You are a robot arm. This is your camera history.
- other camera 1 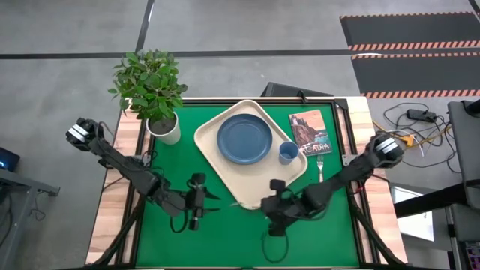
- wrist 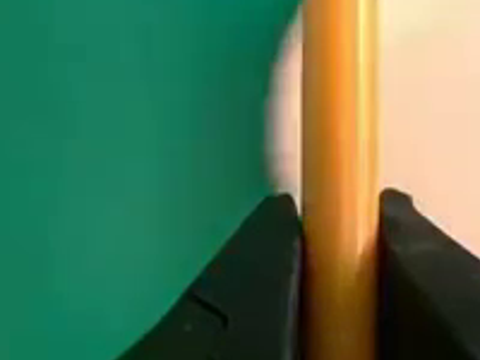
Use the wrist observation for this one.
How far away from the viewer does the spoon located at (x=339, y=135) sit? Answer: ~9.0 cm
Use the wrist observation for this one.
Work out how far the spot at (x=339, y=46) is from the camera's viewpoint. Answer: ~9.1 cm
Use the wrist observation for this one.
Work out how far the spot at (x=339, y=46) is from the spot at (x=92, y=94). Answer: ~13.9 cm
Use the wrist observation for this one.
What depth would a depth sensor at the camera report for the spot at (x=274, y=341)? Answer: ~6.8 cm
